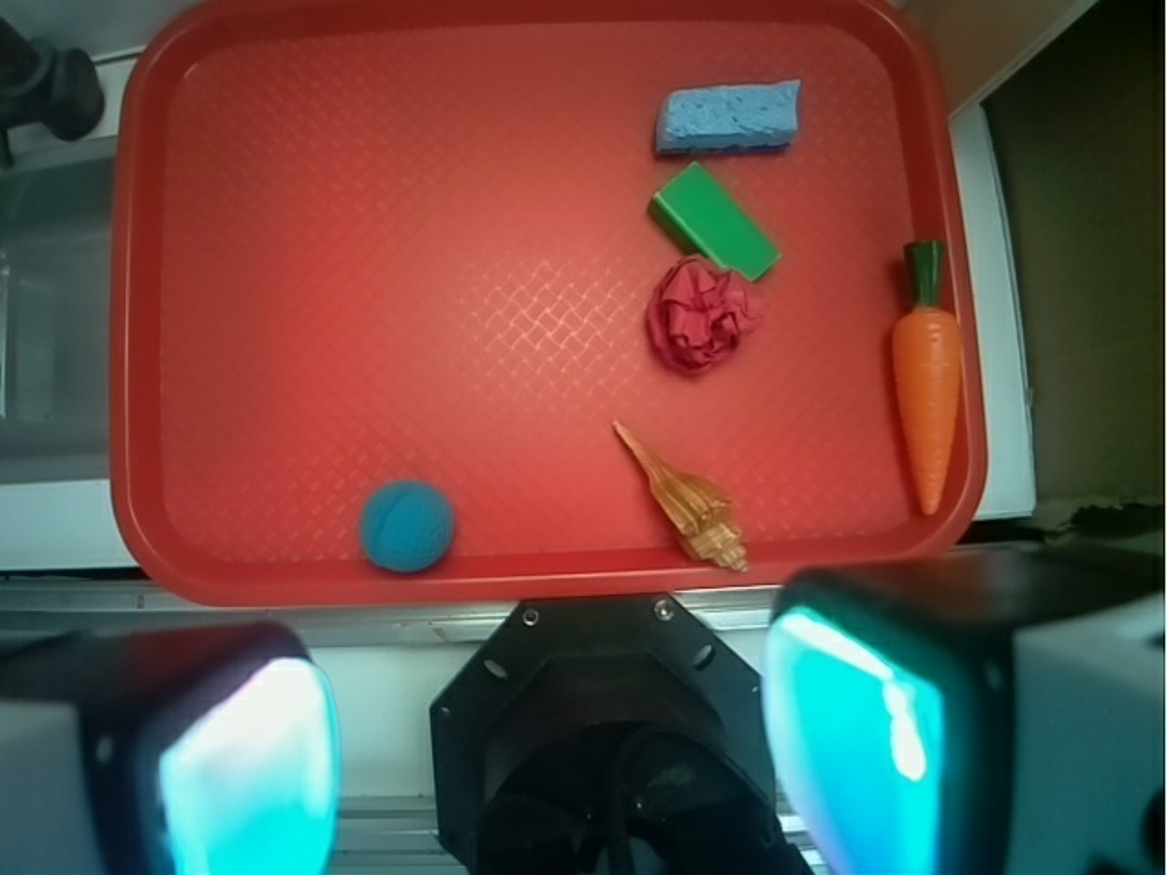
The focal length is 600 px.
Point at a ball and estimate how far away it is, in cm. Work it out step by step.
Position in the image: (407, 525)
Endpoints: (360, 526), (454, 526)
Span in the image = 454 - 360 = 94 px
Physical span ≈ 4.0 cm
Distance from the camera = focal length × physical span / span in the image = 600 × 4.0 / 94 = 25.5 cm
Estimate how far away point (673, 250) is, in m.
0.290
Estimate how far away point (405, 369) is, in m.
0.286
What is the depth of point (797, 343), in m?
0.288
